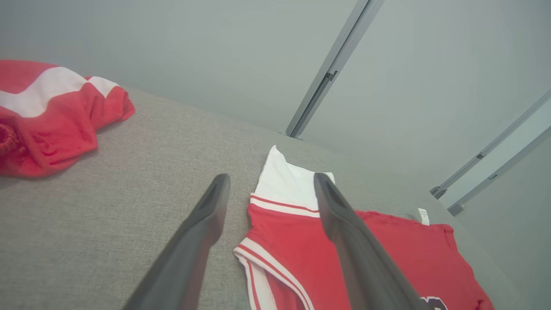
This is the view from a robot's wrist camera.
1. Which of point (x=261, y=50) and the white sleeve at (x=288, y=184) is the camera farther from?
point (x=261, y=50)
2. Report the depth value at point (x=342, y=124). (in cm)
80.6
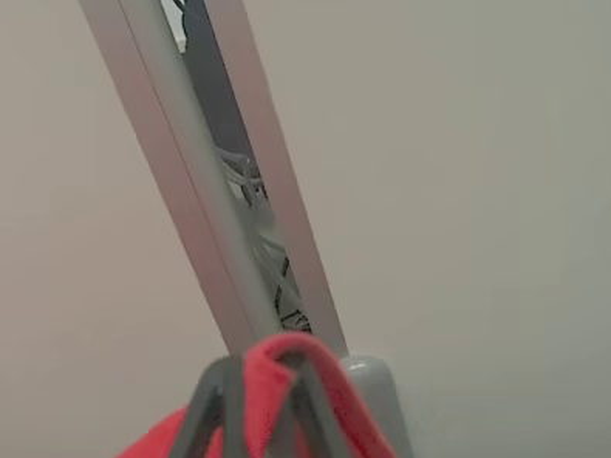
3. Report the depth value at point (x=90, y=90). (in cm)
38.3
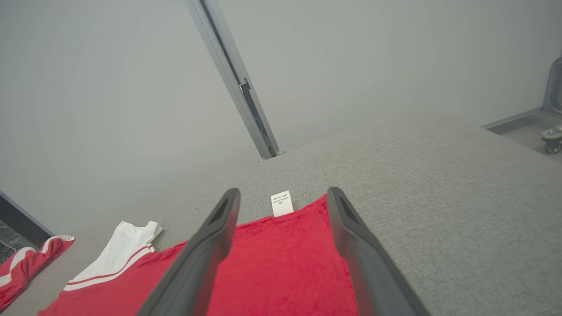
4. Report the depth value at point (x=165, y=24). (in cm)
55.2
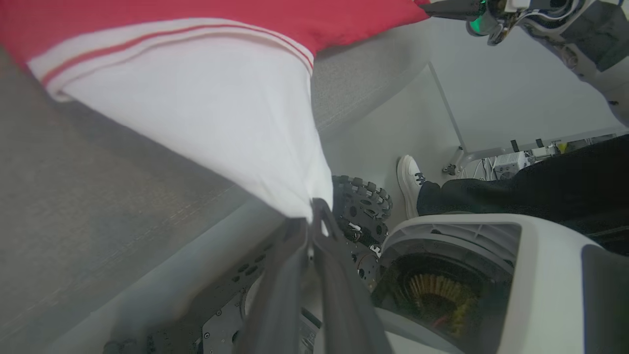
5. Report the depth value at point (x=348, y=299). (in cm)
6.3
